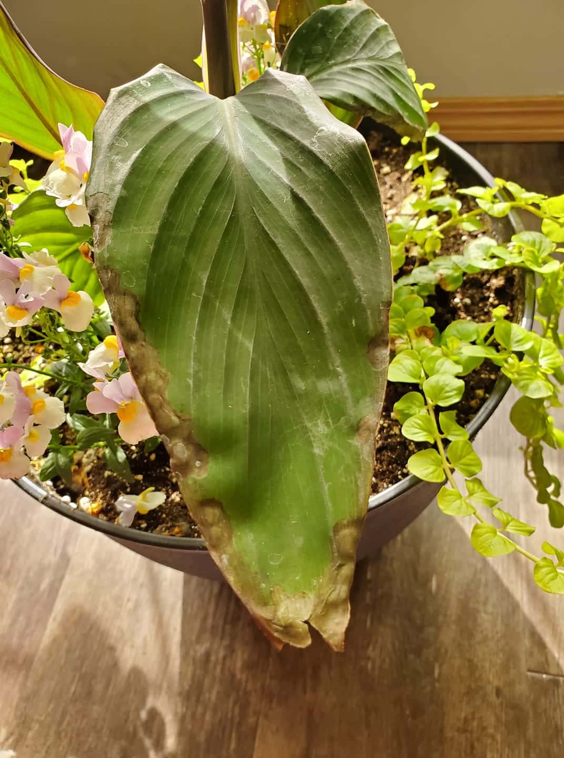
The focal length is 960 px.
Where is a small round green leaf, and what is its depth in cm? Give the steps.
Location: (512, 523)
Edge pixels: (493, 511), (532, 534)
Span in the image = √((532 − 493)² + (534 − 511)²) = 45 px
True span ≈ 2.2 cm
Depth = focal length × true span ÷ span in the image = 960 × 2.2 ÷ 45 = 46.9 cm
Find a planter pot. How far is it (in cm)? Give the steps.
Location: (381, 504)
Edge pixels: (164, 565), (532, 280)
Span in the image = √((532 − 164)² + (565 − 280)²) = 465 px
True span ≈ 24.3 cm
Depth = focal length × true span ÷ span in the image = 960 × 24.3 ÷ 465 = 50.2 cm
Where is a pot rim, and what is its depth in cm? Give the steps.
Location: (378, 498)
Edge pixels: (108, 536), (533, 278)
Span in the image = √((533 − 108)² + (536 − 278)²) = 497 px
True span ≈ 25.0 cm
Depth = focal length × true span ÷ span in the image = 960 × 25.0 ÷ 497 = 48.3 cm
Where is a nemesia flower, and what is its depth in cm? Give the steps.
Location: (70, 175)
Edge pixels: (70, 126), (73, 226)
Span in the image = √((73 − 70)² + (226 − 126)²) = 100 px
True span ≈ 4.5 cm
Depth = focal length × true span ÷ span in the image = 960 × 4.5 ÷ 100 = 43.2 cm
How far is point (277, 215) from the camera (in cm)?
37.2
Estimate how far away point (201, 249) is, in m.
0.37
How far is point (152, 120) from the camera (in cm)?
37.9
